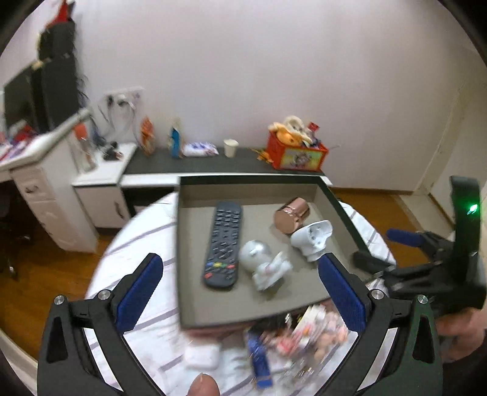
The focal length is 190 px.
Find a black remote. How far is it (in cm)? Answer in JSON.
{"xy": [222, 257], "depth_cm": 25.1}
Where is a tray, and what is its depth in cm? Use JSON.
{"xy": [203, 307], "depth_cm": 20.9}
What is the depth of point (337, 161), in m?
1.409
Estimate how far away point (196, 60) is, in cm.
77.0
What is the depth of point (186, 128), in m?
1.036
